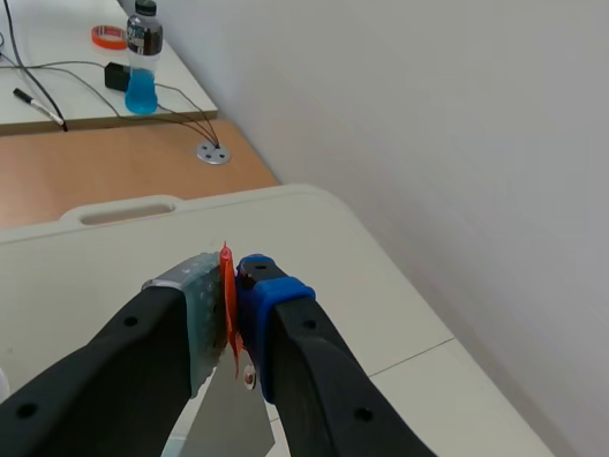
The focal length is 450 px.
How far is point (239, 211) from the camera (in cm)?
52.9
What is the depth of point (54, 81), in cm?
95.7
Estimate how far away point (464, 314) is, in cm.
64.4
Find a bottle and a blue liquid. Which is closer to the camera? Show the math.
Bottle: pixel (144, 27), depth ≈ 83.8 cm
Blue liquid: pixel (141, 99), depth ≈ 95.9 cm
Depths: 83.8 < 95.9
Answer: bottle
